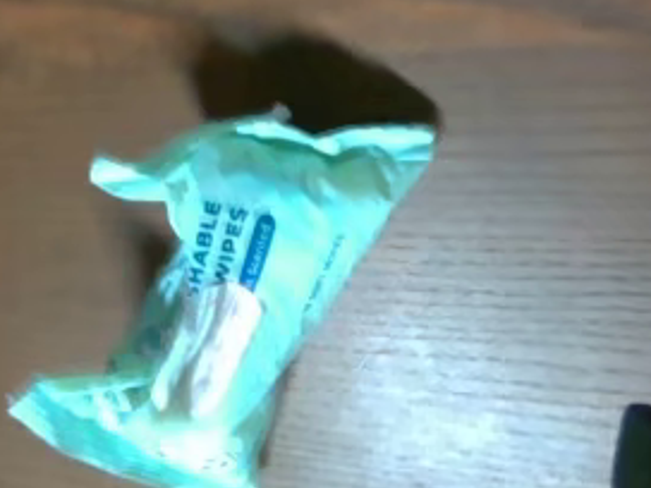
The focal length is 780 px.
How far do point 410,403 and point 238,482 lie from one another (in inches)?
2.09

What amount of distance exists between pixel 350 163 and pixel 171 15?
0.069 m

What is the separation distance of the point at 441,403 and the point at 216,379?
68 millimetres

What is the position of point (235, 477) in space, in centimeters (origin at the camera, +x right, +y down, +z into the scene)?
(-2.5, 6.4, 21.4)

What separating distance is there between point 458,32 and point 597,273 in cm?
6.9

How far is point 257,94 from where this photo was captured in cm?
20.8

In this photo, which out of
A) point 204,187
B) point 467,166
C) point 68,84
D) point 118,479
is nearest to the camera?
point 204,187

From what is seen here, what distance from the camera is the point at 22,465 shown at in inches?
10.84

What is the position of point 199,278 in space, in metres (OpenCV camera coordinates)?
(-0.030, 0.008, 0.182)

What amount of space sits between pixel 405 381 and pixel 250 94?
9.1cm

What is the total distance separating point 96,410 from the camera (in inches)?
7.94

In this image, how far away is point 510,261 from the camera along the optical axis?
0.670 ft

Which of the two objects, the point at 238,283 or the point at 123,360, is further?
the point at 123,360

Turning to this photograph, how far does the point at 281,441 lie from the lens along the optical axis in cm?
24.1

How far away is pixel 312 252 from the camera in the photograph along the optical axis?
0.601 feet

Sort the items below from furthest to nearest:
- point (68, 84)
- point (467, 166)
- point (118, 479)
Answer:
point (118, 479), point (68, 84), point (467, 166)

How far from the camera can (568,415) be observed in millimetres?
213

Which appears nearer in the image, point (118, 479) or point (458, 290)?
point (458, 290)

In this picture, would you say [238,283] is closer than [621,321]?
Yes

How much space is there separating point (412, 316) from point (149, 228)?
82mm

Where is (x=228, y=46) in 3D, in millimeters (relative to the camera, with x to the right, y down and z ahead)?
(-26, -53, 206)

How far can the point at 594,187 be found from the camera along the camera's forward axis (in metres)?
0.193

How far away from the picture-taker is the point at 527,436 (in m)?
0.218
